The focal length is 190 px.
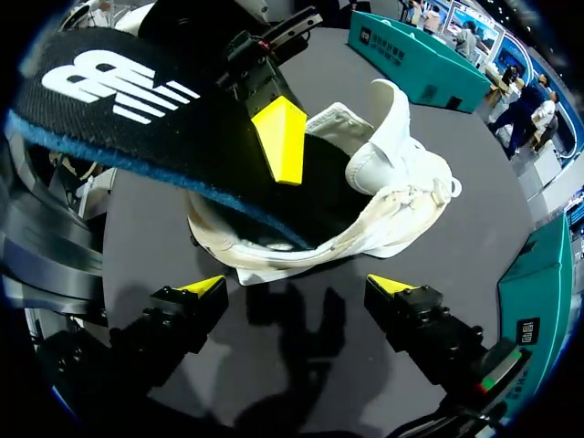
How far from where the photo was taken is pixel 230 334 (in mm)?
162

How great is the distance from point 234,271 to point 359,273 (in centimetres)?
13.3

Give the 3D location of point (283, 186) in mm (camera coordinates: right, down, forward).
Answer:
(-6, -11, 90)

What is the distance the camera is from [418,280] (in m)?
0.185

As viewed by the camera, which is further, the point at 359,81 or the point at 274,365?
the point at 359,81

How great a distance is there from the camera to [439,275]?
18.6 centimetres

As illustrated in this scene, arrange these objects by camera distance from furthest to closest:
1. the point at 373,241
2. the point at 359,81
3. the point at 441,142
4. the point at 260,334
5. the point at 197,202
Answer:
1. the point at 359,81
2. the point at 441,142
3. the point at 260,334
4. the point at 373,241
5. the point at 197,202

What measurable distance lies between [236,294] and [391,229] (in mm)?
163

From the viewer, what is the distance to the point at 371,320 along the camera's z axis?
0.170 meters

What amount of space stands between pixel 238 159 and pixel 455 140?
434 millimetres

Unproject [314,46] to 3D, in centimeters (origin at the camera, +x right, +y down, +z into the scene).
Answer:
(5.5, -49.1, 42.7)

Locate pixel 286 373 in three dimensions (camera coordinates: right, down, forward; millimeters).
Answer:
(-10, 169, 146)

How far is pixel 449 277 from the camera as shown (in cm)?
18.3

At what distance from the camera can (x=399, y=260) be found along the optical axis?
0.641 ft

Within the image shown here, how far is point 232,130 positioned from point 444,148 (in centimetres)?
37.4

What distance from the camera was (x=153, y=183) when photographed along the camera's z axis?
0.231 m

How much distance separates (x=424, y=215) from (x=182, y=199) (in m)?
0.285

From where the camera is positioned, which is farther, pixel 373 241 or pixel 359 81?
pixel 359 81

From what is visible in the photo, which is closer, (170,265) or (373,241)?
(373,241)

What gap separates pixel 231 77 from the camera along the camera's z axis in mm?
98

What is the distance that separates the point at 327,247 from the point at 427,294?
0.064 meters

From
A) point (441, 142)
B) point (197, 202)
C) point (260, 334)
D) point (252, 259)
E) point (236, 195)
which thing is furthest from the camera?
point (441, 142)

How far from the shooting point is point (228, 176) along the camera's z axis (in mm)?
66
